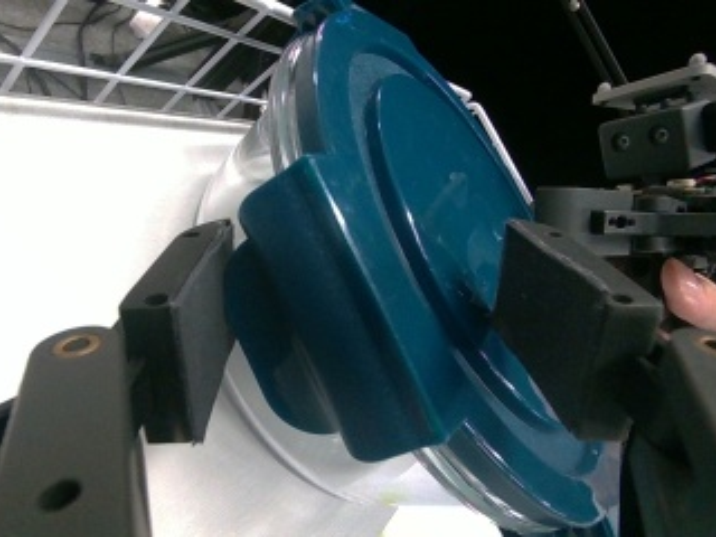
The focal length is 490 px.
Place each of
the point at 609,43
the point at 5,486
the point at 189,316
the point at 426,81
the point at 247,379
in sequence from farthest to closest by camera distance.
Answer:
the point at 609,43
the point at 426,81
the point at 247,379
the point at 189,316
the point at 5,486

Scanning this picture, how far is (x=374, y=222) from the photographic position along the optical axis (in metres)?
0.083

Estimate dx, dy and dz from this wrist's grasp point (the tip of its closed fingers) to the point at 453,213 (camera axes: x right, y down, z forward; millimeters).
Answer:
(23, -9, 10)

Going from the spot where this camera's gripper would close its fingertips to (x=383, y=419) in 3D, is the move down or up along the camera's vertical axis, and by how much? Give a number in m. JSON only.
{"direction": "down", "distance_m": 0.028}

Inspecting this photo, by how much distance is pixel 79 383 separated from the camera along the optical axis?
59 millimetres

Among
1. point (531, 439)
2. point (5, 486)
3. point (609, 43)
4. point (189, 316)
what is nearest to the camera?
point (5, 486)

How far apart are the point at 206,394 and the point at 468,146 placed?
126 millimetres

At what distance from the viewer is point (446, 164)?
0.438ft

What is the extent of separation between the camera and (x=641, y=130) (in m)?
0.243

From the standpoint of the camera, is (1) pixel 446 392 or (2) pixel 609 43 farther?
(2) pixel 609 43

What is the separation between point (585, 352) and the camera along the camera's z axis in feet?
0.240

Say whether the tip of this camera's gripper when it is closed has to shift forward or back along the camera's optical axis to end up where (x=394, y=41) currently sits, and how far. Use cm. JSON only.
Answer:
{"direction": "forward", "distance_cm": 3.9}

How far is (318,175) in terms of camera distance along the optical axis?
0.075 meters

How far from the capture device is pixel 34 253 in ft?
0.346

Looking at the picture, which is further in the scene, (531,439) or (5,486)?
(531,439)

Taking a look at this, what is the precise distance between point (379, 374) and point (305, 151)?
1.59 inches

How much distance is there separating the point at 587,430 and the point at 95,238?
0.116 metres

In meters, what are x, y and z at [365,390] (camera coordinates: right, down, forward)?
(0.001, 0.019, 0.075)

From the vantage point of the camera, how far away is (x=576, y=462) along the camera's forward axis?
0.107 meters

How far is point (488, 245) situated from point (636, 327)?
0.067m

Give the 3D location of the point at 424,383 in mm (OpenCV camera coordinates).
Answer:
(10, 17, 73)

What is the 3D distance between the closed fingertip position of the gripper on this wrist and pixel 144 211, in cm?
6.8

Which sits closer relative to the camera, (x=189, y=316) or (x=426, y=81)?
(x=189, y=316)

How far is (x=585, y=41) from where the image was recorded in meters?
1.123

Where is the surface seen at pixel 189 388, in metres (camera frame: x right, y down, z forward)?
(-0.025, 0.018, 0.072)

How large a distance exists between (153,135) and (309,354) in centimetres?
10.7

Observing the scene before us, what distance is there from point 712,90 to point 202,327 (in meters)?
0.264
